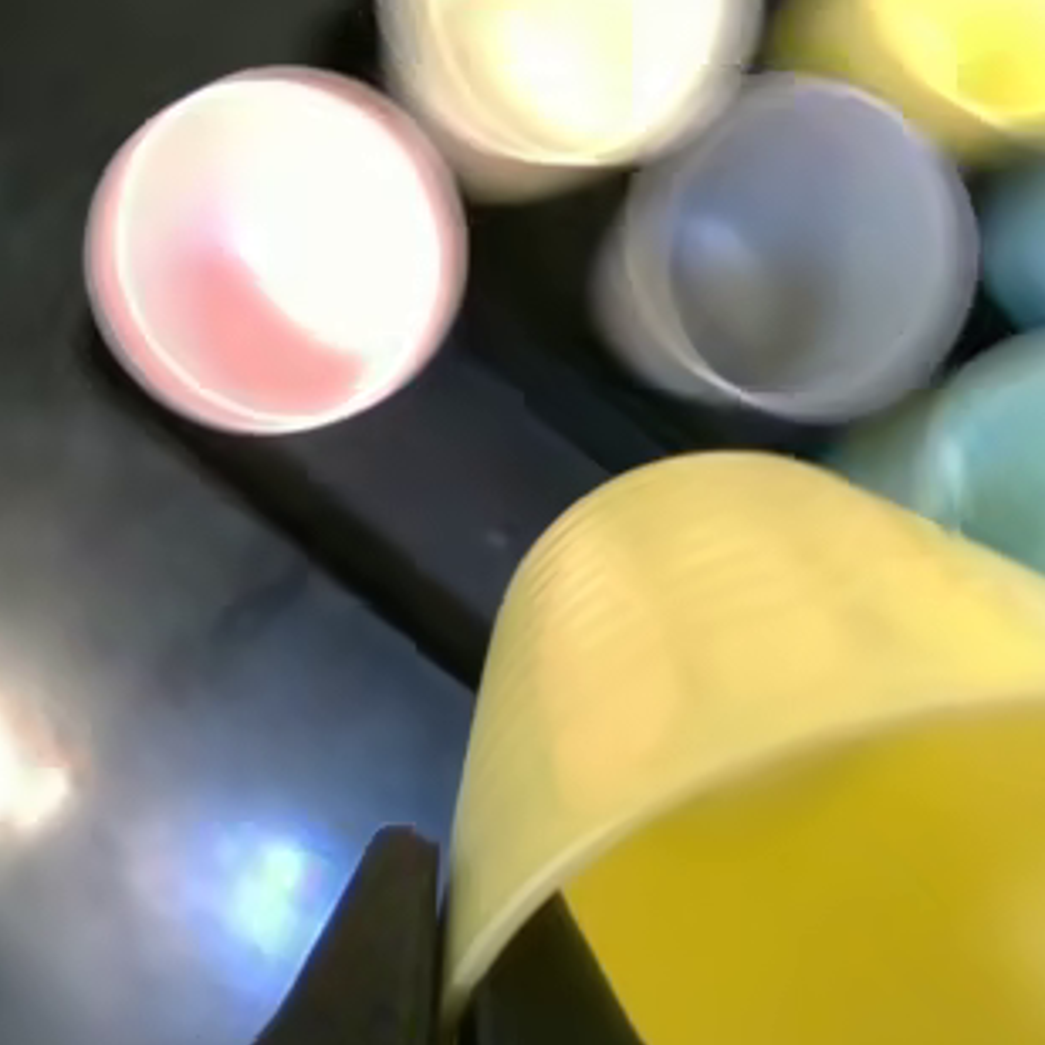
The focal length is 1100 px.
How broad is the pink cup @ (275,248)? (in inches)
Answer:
3 inches
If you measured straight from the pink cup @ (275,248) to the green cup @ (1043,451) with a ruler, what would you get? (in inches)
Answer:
8 inches
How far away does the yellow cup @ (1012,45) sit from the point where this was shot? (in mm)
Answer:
260 millimetres
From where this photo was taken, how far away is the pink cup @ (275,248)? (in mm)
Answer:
260 millimetres
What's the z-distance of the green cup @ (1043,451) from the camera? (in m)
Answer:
0.27 metres
